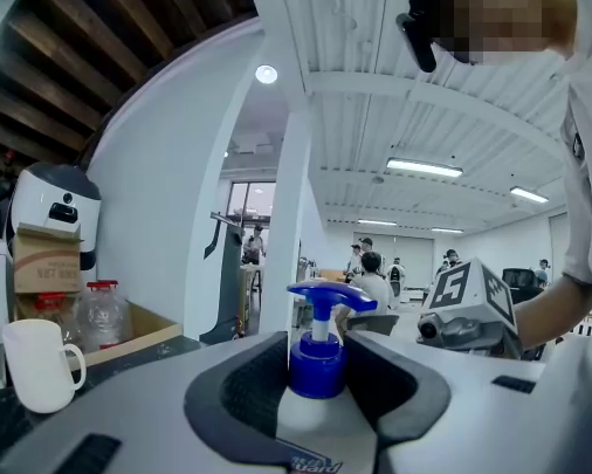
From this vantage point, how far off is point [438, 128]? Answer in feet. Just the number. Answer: 5.5
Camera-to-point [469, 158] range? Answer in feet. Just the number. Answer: 6.3
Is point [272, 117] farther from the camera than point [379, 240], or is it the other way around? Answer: point [379, 240]
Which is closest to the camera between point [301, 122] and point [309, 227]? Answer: point [301, 122]
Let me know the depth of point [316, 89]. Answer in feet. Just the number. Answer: 4.7
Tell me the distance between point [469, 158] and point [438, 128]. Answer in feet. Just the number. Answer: 3.1
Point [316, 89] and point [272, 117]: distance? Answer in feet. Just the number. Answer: 4.9
